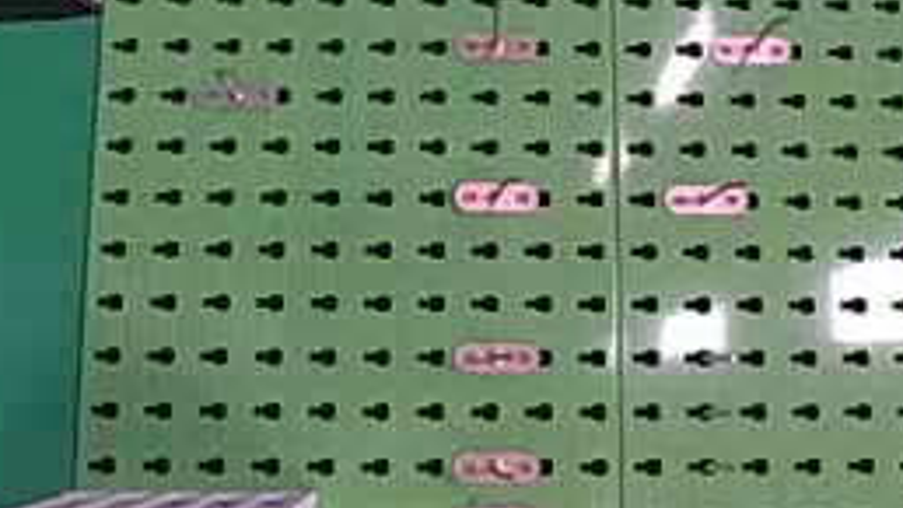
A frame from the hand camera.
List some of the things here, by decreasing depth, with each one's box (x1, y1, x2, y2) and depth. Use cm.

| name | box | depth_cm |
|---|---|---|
| pink pegboard hook | [710, 35, 794, 67] | 74.0 |
| pink pegboard hook | [458, 35, 539, 63] | 73.9 |
| pink pegboard hook | [665, 182, 752, 217] | 72.2 |
| pink pegboard hook | [455, 179, 542, 217] | 71.8 |
| pink pegboard hook | [455, 343, 539, 375] | 70.6 |
| pink pegboard hook | [452, 452, 542, 487] | 69.5 |

